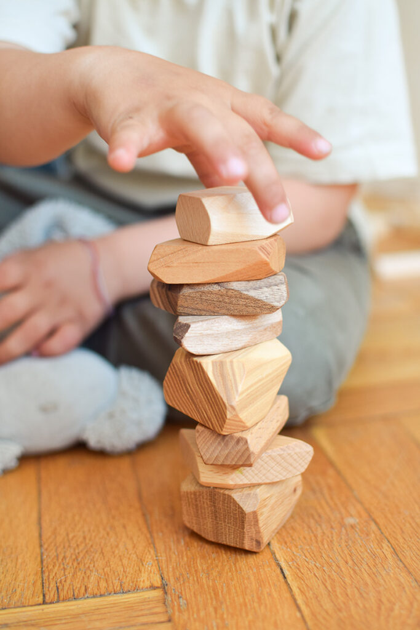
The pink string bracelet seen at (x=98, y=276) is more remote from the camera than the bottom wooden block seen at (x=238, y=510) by 14.5 cm.
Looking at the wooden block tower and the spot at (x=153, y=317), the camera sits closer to the wooden block tower.
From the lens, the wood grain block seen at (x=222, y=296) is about 37.2 cm away.
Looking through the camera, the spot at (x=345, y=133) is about 53.9 cm away.
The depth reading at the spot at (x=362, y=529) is 41.0 cm.
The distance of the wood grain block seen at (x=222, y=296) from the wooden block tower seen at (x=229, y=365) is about 3.0 cm.
